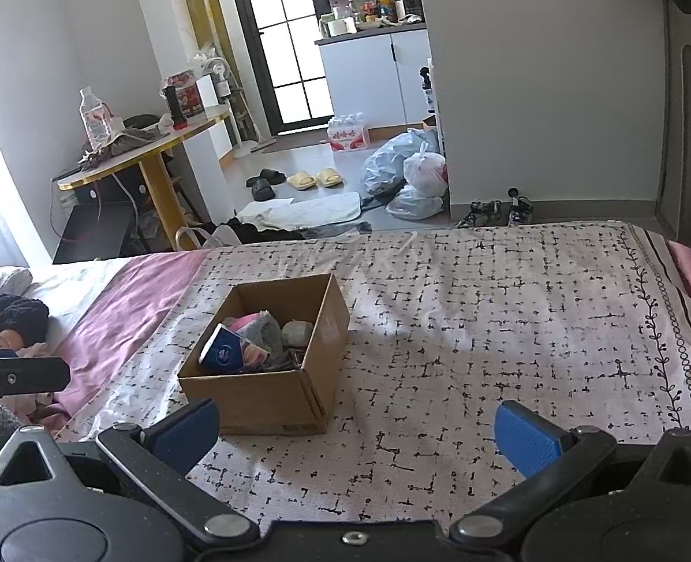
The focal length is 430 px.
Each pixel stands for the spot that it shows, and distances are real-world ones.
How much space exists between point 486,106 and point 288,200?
1166 mm

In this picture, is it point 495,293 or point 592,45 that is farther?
point 592,45

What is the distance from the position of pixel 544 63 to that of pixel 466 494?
1511mm

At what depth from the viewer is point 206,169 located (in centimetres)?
201.0

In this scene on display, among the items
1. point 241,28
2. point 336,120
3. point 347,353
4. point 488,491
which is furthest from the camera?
point 241,28

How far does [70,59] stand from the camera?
5.171 ft

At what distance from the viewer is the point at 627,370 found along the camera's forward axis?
434 millimetres

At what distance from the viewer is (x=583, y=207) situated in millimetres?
1559

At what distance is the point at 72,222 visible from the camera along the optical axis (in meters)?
1.501

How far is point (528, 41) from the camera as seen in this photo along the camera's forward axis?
128.2 cm

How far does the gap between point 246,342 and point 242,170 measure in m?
2.629

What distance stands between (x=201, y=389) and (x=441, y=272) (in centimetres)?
42.5

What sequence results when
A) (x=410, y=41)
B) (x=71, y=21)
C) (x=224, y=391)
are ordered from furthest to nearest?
(x=410, y=41) > (x=71, y=21) > (x=224, y=391)

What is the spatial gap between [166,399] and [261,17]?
3317mm

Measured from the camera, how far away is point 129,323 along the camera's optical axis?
2.613 feet

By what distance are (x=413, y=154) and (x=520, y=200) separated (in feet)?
1.708

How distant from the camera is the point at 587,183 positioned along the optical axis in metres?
1.530

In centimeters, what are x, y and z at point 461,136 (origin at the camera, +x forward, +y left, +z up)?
(157.7, -44.9, 56.7)

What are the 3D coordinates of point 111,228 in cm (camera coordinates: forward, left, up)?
(144.8, 88.2, 20.5)

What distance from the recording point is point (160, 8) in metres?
1.584

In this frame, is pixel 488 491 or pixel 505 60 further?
pixel 505 60

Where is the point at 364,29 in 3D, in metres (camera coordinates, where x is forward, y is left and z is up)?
(2.555, -0.120, 1.701)

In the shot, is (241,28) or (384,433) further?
(241,28)
